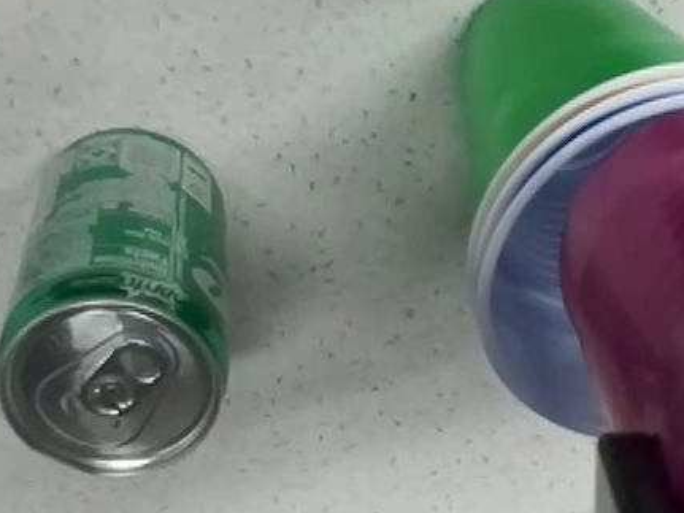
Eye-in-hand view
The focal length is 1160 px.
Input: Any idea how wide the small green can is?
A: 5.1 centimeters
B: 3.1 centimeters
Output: A
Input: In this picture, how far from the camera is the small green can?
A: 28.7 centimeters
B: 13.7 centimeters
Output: A
